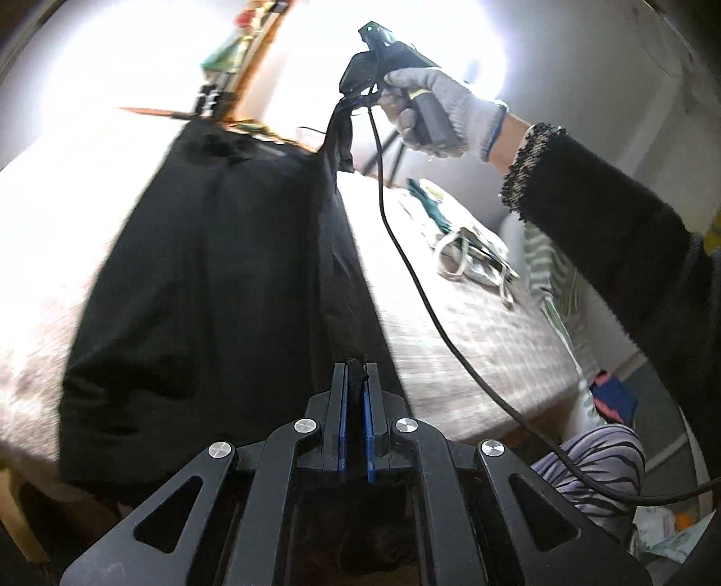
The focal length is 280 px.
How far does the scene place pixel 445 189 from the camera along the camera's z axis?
2.585 feet

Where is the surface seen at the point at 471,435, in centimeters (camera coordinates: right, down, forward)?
(10.7, 12.5, 21.9)

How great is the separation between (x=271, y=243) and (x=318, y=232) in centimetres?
4.6

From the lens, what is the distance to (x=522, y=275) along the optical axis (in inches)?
32.54

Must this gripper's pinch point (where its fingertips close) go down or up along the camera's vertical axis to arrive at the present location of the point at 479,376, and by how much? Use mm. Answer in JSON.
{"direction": "down", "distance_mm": 53}

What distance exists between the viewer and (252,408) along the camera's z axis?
14.0 cm

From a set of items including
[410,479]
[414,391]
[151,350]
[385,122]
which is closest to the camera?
[410,479]

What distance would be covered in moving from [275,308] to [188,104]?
577 millimetres

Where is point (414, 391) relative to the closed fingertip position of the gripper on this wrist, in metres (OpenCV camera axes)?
(0.051, 0.043, 0.093)

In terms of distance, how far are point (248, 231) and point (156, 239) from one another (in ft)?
0.281

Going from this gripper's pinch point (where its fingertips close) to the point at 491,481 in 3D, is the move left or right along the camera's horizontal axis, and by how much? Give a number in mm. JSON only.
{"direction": "right", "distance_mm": 33}

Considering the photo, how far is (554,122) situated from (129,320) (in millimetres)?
1155

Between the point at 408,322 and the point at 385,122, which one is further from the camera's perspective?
the point at 385,122

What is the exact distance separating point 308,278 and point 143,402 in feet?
0.491

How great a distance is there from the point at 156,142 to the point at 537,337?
2.619 ft

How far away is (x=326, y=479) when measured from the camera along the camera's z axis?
0.062 m

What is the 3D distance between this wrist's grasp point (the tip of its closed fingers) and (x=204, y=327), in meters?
0.098

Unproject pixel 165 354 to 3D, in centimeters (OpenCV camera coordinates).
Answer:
(-10.7, 3.1, 12.9)

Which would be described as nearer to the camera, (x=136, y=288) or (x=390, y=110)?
(x=136, y=288)

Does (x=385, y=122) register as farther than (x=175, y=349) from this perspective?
Yes

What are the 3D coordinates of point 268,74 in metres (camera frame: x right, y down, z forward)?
(-0.183, -0.478, 0.425)

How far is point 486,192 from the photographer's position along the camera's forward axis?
82.9 cm

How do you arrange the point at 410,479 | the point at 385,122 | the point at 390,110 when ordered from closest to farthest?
the point at 410,479 < the point at 390,110 < the point at 385,122

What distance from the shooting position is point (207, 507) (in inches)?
1.66

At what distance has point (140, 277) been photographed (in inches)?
5.86

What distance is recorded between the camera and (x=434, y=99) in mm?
216

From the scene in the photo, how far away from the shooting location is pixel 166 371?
123 millimetres
